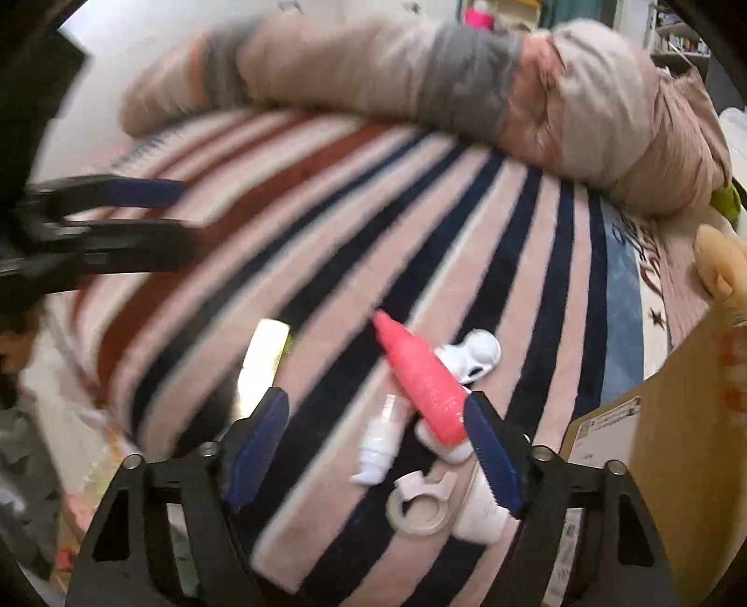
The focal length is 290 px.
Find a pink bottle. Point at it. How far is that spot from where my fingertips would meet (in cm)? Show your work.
Where the fingertips would meet: at (375, 398), depth ~ 12.9 cm
Pink bottle: at (437, 395), depth ~ 16.6 cm
Ahead = object depth - fingertip depth = 16.6 - 12.9 = 3.7 cm
Right of the fingertips ~ 3.8 cm
Down from the fingertips ~ 0.9 cm
Straight-line distance = sqrt(ahead**2 + right**2 + down**2) = sqrt(3.7**2 + 3.8**2 + 0.9**2) = 5.4 cm
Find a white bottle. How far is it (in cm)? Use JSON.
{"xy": [379, 445], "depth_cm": 17.1}
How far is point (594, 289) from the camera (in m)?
0.267
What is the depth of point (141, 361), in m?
0.202
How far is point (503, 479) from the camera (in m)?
0.069
